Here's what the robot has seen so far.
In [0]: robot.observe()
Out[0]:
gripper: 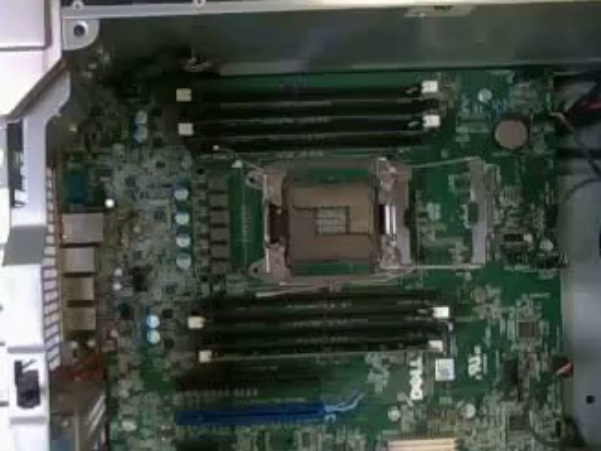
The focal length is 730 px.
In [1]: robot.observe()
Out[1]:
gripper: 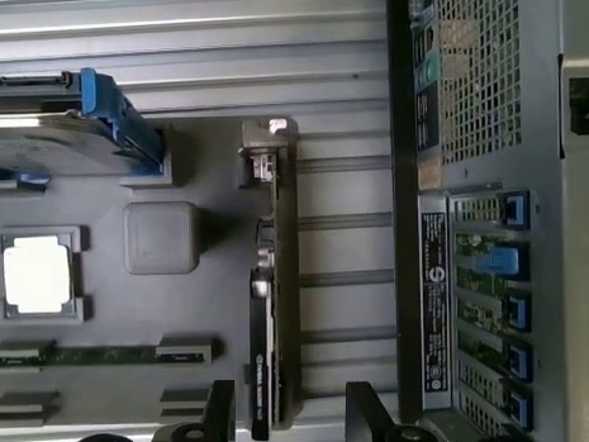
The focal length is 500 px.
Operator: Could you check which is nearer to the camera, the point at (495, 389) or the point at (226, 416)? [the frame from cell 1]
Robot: the point at (226, 416)
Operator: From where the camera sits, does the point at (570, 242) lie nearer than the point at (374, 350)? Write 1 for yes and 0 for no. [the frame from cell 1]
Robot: 1
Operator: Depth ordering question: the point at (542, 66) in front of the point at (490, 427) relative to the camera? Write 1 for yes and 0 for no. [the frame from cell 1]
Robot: 1
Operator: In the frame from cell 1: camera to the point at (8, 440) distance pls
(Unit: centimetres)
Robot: about 32.5 cm
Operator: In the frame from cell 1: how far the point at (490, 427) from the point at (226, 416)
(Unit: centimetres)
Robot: about 21.9 cm
